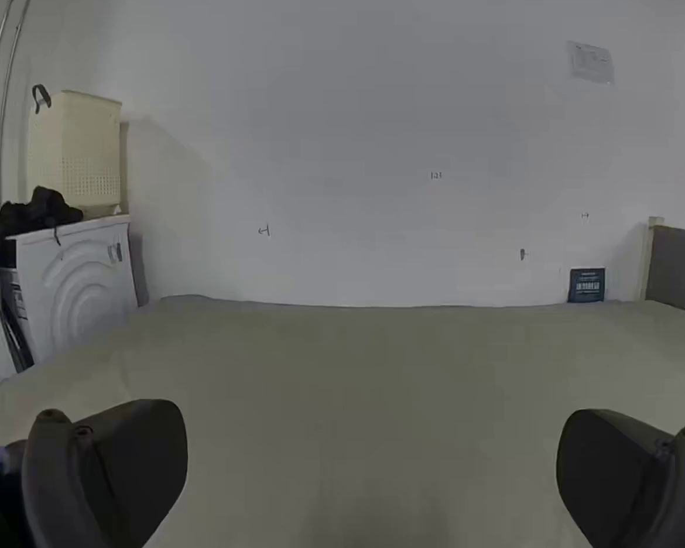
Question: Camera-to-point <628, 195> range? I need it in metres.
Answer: 0.974

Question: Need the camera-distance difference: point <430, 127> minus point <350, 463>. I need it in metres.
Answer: 0.608

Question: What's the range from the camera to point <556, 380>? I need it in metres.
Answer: 0.595

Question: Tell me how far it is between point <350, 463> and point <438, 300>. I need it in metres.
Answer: 0.842

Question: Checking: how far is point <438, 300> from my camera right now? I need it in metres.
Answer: 1.197

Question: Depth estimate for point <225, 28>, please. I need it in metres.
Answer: 1.074

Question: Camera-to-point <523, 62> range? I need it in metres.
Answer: 0.937

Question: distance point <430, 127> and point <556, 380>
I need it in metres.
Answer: 0.899

